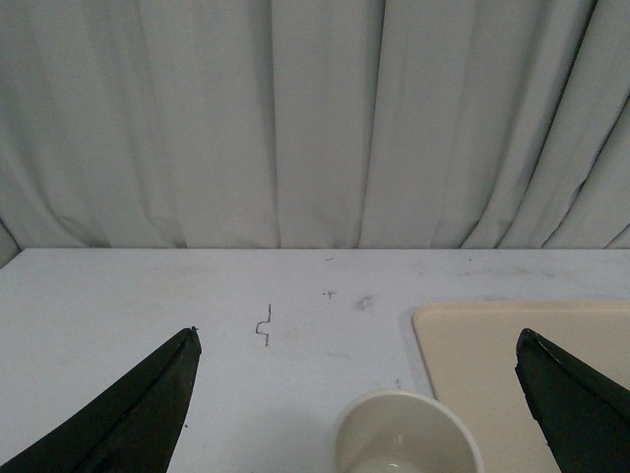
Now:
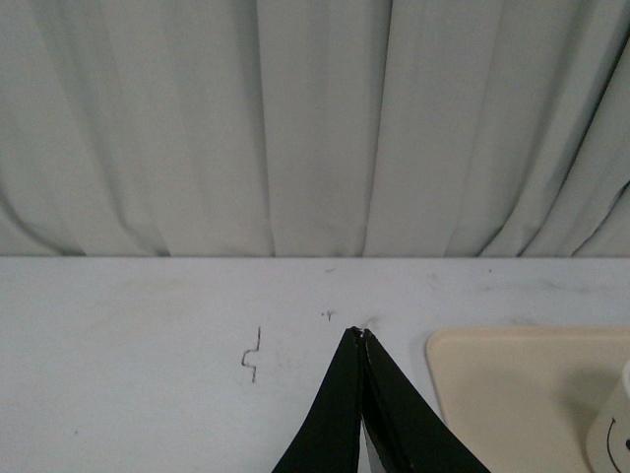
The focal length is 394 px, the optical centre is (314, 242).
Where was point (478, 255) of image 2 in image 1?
[460, 247]
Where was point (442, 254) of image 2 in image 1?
[428, 246]
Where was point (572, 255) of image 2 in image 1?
[541, 247]
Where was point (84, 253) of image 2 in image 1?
[109, 245]
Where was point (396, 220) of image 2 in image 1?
[387, 214]
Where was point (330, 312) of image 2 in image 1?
[330, 292]
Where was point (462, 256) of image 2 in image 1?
[445, 248]
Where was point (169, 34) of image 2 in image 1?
[199, 55]
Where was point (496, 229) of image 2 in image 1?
[474, 222]
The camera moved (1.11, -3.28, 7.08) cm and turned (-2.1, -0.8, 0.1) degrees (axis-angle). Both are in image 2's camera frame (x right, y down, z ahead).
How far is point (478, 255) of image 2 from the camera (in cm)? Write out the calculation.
In image 1: (460, 247)
Lens distortion: small
Corrected for the turn = (460, 247) rotated by (2.1, 0.8, -0.1) degrees = (466, 232)
Shift in y = 232 - 255 = -23 px
Pixels from centre = 232 - 242 = -10 px
Depth = (focal length × move down - pixels from centre × move ahead) / shift = (394 × (-3.28) - (-10) × 7.08) / (-23) = (-1292.32 - (-70.8)) / (-23) = -1221.52 / (-23) = 53.1 cm
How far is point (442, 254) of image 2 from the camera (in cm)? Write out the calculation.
In image 1: (428, 246)
Lens distortion: small
Corrected for the turn = (428, 246) rotated by (2.1, 0.8, -0.1) degrees = (434, 231)
Shift in y = 231 - 254 = -23 px
Pixels from centre = 231 - 242 = -11 px
Depth = (focal length × move down - pixels from centre × move ahead) / shift = (394 × (-3.28) - (-11) × 7.08) / (-23) = (-1292.32 - (-77.88)) / (-23) = -1214.44 / (-23) = 52.8 cm
